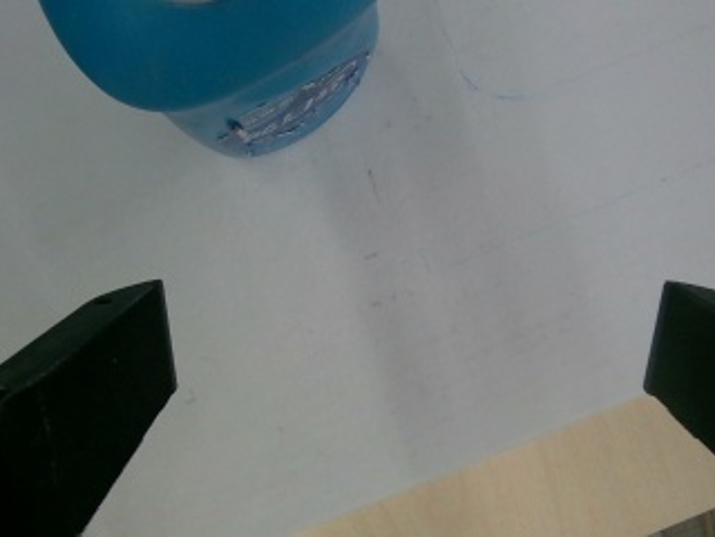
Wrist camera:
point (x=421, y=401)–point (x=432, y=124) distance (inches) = 6.2
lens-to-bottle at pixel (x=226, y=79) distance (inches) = 3.9
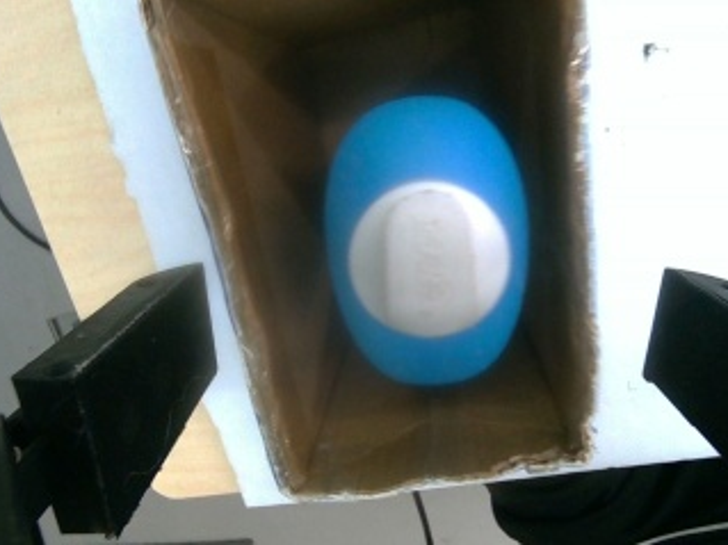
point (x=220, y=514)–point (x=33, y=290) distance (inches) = 26.4
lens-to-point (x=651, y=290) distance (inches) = 11.2
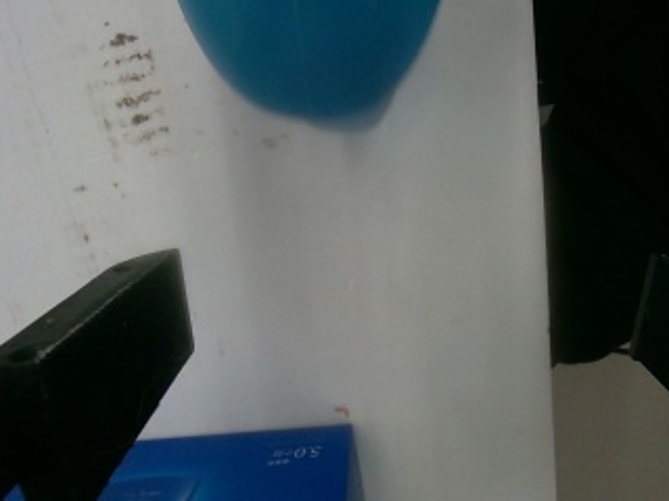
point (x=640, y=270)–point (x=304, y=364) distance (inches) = 10.9
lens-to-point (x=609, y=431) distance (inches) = 39.1
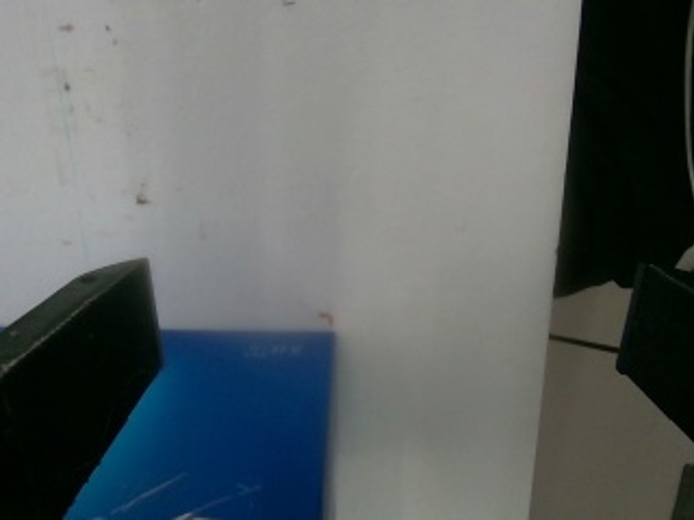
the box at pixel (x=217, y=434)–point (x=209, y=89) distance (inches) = 7.4
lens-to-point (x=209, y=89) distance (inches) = 10.5
